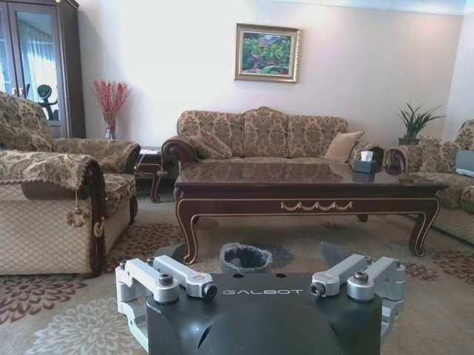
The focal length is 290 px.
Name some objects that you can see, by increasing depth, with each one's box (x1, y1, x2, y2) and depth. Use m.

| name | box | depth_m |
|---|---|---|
| black trash bin | [219, 243, 273, 274] | 1.385 |
| patterned sofa | [0, 92, 140, 277] | 1.408 |
| tissue box | [353, 160, 376, 174] | 2.147 |
| beige throw pillow | [419, 136, 462, 173] | 2.633 |
| patterned sofa | [387, 120, 474, 243] | 2.641 |
| wooden side table | [134, 147, 164, 203] | 2.887 |
| beige throw pillow | [185, 136, 224, 160] | 2.942 |
| beige throw pillow | [199, 129, 233, 158] | 2.982 |
| dark wooden cabinet | [0, 0, 85, 138] | 3.013 |
| beige throw pillow | [324, 132, 364, 162] | 3.283 |
| patterned sofa | [162, 107, 384, 170] | 3.489 |
| framed painting | [235, 24, 300, 83] | 3.609 |
| green potted plant | [398, 103, 446, 145] | 3.927 |

